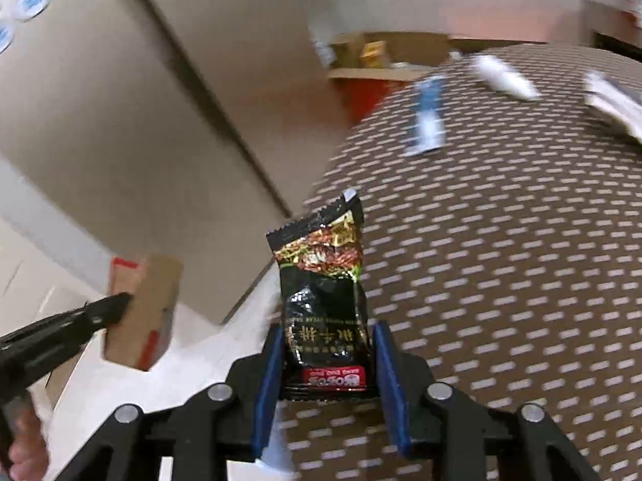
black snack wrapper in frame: Yep
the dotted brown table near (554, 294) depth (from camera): 12.4 cm
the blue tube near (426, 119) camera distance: 20.5 cm
